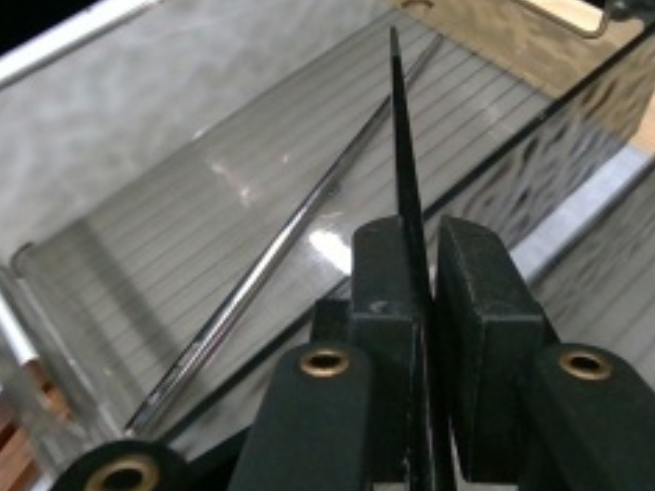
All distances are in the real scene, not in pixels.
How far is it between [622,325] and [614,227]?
0.056 metres

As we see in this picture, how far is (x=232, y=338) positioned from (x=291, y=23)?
159 mm

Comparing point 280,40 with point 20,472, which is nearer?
point 20,472

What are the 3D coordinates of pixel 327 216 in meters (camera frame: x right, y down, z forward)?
(0.000, -0.013, 0.267)

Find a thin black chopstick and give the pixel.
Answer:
(402, 149)

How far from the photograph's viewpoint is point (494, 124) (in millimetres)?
282

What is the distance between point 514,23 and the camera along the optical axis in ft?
0.968

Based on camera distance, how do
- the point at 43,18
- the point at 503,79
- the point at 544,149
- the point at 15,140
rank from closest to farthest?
the point at 544,149, the point at 15,140, the point at 503,79, the point at 43,18

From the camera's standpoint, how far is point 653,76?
230 mm

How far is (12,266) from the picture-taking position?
27.1cm

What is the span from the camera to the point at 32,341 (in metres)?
0.221

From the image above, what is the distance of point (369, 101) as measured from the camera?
0.301m

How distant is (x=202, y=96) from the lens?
0.290 meters

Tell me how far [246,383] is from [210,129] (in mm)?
182

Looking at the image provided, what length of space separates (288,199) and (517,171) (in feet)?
0.369

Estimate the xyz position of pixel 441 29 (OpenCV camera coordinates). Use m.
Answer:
(0.063, -0.118, 0.324)

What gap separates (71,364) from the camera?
0.786 feet

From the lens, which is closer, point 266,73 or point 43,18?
point 266,73
